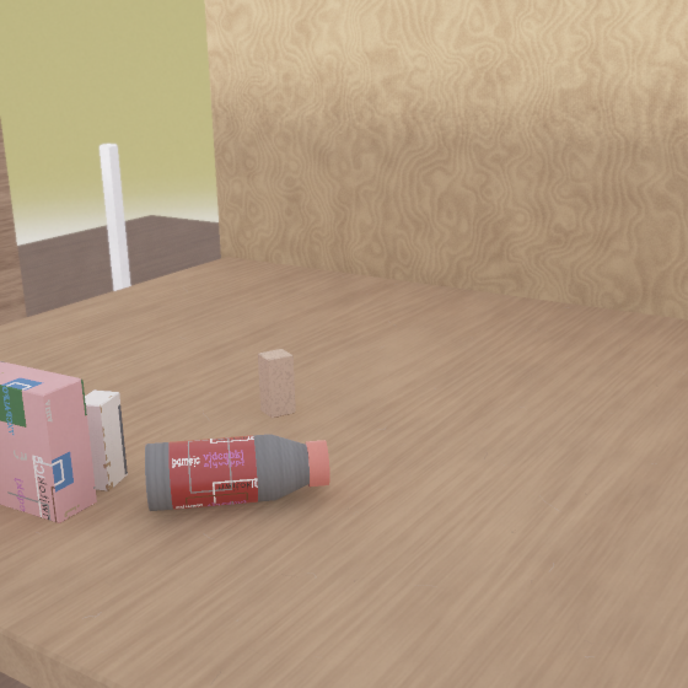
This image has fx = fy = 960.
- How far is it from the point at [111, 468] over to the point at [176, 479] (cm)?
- 7 centimetres
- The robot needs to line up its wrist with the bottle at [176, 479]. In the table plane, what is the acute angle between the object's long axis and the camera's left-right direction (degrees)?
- 8 deg
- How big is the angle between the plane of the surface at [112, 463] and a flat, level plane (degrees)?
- 89 deg
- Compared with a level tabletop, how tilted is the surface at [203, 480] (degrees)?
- 78 deg
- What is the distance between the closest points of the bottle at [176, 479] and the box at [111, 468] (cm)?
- 3 centimetres
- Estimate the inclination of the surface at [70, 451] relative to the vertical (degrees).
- 0 deg
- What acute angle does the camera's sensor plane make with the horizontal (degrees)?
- 72 deg
